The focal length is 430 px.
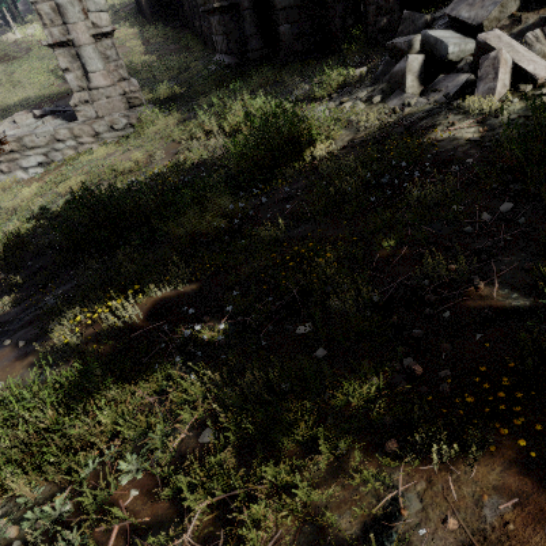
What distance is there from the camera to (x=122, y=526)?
2.51 m

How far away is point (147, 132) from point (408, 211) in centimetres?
1181

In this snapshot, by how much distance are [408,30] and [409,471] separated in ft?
31.4

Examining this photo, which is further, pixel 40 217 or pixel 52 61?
pixel 52 61

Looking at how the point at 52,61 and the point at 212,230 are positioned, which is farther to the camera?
the point at 52,61

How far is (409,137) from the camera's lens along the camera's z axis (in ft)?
18.1

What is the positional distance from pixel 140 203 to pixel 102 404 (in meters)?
5.23

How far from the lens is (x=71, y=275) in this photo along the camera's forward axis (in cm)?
710

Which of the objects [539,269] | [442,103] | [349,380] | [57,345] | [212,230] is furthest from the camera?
[442,103]

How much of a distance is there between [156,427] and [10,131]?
18.3m

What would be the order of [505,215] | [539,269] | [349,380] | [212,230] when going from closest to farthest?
[349,380], [539,269], [505,215], [212,230]

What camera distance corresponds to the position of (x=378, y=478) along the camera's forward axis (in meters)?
2.01

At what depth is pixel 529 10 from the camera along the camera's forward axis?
6826mm

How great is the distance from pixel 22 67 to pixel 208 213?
88.1 ft

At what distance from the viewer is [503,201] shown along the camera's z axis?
383 cm

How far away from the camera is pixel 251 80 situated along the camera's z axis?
14530 mm

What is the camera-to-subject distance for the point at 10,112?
2330 cm

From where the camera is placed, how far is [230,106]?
11.2 m

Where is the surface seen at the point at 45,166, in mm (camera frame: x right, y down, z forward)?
(-7535, -3423, 16170)

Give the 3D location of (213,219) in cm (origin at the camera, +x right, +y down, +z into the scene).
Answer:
(-67, -60, 541)

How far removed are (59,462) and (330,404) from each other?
1875 millimetres

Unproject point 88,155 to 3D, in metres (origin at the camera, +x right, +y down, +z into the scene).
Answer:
(-5.65, -3.53, 14.96)

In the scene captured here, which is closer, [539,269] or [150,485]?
[150,485]
